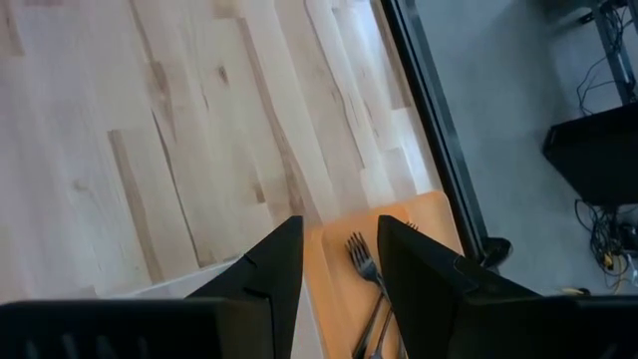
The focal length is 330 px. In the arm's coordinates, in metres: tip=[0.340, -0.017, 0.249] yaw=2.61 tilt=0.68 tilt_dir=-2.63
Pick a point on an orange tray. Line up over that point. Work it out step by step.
Orange tray: pixel (344, 295)
Where the gripper would land: (235, 242)
Offset right in the picture: about 0.133 m
Offset up in the picture: about -0.060 m
Picture right, in the arm's axes = (cos(yaw), sin(yaw)) = (cos(2.61), sin(2.61)) = (-0.862, 0.507)
Picture up, in the arm's axes = (-sin(yaw), cos(yaw)) = (-0.507, -0.862)
Move = offset right * picture right + offset up * picture up = 0.133 * (-0.862, 0.507) + (-0.060) * (-0.507, -0.862) = (-0.084, 0.119) m
Target = tip + move = (0.340, -0.017) + (-0.084, 0.119) = (0.256, 0.102) m
Distance to move = sqrt((-0.084)^2 + 0.119^2) = 0.146 m
Lined up before the move (within 0.02 m)? 0.146 >= 0.02, so no
